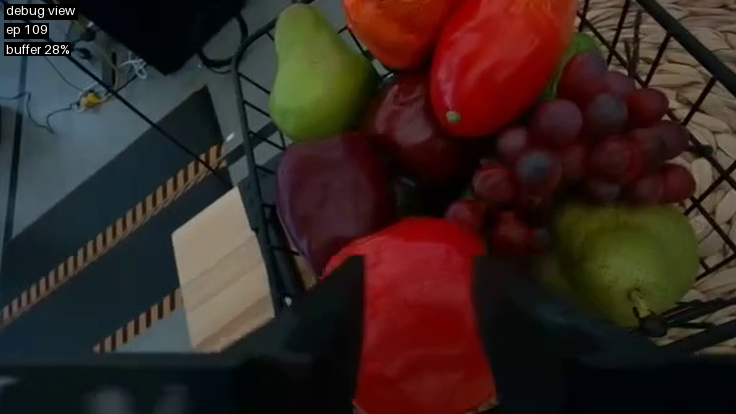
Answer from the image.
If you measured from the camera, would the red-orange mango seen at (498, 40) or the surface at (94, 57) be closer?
The red-orange mango seen at (498, 40).
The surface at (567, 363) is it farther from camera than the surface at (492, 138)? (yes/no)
No.
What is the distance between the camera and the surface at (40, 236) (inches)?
Roughly 86.7 inches.
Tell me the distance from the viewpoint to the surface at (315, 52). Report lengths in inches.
Roughly 9.9 inches.
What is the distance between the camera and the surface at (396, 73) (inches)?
Roughly 9.1 inches.
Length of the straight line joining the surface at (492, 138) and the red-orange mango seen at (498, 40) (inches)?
Roughly 2.0 inches.
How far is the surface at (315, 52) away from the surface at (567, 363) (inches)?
Roughly 9.1 inches.
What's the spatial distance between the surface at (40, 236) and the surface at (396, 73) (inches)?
Roughly 103.4 inches.
